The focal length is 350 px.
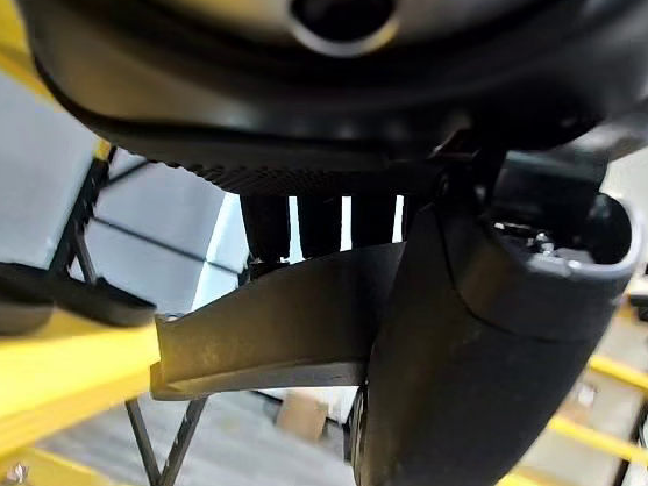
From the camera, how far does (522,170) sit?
0.063 m

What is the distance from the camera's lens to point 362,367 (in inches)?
3.97

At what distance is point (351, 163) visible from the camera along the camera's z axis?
0.234 ft

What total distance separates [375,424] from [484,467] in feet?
0.098

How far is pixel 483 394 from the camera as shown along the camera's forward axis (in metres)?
0.074

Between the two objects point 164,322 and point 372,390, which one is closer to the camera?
point 372,390

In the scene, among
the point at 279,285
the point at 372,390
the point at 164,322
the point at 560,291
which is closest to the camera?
the point at 560,291

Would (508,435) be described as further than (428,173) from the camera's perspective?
No

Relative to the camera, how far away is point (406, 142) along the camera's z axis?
6.6cm

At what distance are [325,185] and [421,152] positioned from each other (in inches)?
2.49

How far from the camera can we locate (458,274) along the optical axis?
6.9 cm

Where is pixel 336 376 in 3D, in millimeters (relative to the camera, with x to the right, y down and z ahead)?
(4, 42, 109)

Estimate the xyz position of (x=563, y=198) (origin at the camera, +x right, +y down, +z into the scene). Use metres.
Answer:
(0.046, -0.009, 0.065)

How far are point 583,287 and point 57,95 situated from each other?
0.331 feet

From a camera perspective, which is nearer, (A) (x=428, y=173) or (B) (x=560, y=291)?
(B) (x=560, y=291)

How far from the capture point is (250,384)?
12.9 cm

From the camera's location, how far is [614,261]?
0.065 meters

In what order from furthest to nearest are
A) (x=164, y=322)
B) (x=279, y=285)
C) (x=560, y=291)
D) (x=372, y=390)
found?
(x=164, y=322) > (x=279, y=285) > (x=372, y=390) > (x=560, y=291)

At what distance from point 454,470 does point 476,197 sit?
2.80 inches

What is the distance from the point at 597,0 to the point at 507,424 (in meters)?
0.083

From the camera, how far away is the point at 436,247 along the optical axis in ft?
0.242

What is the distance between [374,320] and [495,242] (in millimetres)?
43

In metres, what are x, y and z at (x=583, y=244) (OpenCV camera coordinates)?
(0.052, 0.000, 0.067)
